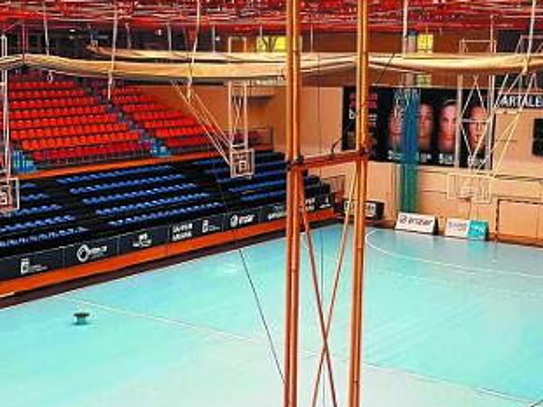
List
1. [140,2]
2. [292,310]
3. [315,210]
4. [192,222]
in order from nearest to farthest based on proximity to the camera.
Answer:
[292,310], [140,2], [192,222], [315,210]

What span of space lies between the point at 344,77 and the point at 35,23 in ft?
35.7

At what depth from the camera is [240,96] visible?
30166 millimetres

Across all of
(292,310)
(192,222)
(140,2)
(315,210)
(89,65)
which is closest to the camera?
(292,310)

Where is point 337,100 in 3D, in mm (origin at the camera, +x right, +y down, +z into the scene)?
(2229, -3459, 30529)

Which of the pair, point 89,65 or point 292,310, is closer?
point 292,310

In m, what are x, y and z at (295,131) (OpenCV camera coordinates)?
(0.19, -0.54, 6.90)

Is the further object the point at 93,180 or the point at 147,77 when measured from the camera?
the point at 93,180

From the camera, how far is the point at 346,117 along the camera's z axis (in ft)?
100

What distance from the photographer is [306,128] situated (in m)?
31.5

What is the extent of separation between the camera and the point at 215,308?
19871 millimetres

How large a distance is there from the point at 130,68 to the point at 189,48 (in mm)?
15883

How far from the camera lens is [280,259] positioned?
82.2 feet

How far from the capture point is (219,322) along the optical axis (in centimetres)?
1878

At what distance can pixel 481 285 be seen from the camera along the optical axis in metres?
22.0

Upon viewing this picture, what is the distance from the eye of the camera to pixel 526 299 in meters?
20.7

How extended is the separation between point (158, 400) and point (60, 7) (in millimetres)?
11172

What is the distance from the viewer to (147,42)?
122 feet

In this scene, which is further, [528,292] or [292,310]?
[528,292]

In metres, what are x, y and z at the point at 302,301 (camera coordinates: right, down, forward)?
(0.72, 2.23, 20.78)

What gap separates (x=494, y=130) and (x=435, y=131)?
2.01 m

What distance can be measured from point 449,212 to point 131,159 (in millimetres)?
10168

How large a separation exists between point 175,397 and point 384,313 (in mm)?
6426
